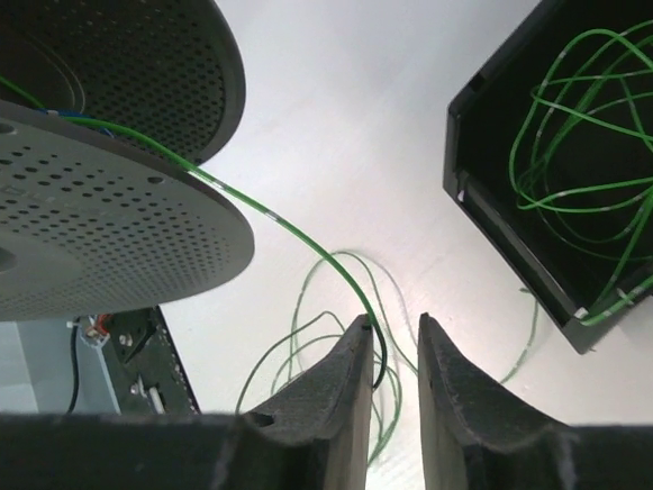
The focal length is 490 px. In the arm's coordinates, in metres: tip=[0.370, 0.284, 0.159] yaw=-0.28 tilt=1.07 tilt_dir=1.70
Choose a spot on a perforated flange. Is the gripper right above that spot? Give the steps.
Perforated flange: at (70, 229)
Going straight down, the gripper lands at: (552, 309)
Offset right in the image ≈ -0.055 m
Offset up in the image ≈ 0.026 m
Image right, in the arm's axes = (cos(yaw), sin(yaw)) = (cos(-0.28), sin(-0.28)) = (0.961, -0.276)
Image up, in the arm's axes = (-sin(yaw), cos(yaw)) = (0.276, 0.961)
Move = offset right × image right + offset up × image up = -0.055 × (0.961, -0.276) + 0.026 × (0.276, 0.961) = (-0.046, 0.040) m
Target = tip + move = (0.370, 0.284) + (-0.046, 0.040) = (0.324, 0.324) m
Distance to move = √((-0.046)² + 0.040²) = 0.061 m
Lined up (within 0.02 m)? 0.061 ≥ 0.02, so no
